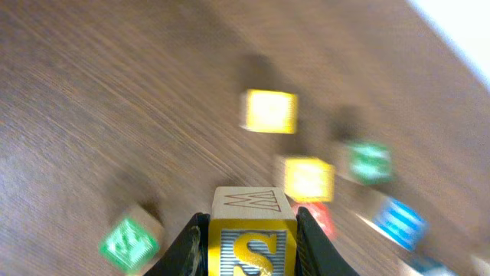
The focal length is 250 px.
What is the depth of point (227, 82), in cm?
21.3
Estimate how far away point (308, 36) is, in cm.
22.5
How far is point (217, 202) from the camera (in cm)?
9.6
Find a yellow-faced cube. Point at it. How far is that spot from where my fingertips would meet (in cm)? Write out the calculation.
Where the fingertips would meet: pixel (243, 226), depth ≈ 9.5 cm
Yellow-faced cube: pixel (254, 223), depth ≈ 8.0 cm
Ahead = object depth - fingertip depth = 8.0 - 9.5 = -1.5 cm
Right of the fingertips ≈ 0.4 cm
Down from the fingertips ≈ -0.7 cm
Straight-line distance = sqrt(ahead^2 + right^2 + down^2) = sqrt((-1.5)^2 + 0.4^2 + (-0.7)^2) = 1.7 cm
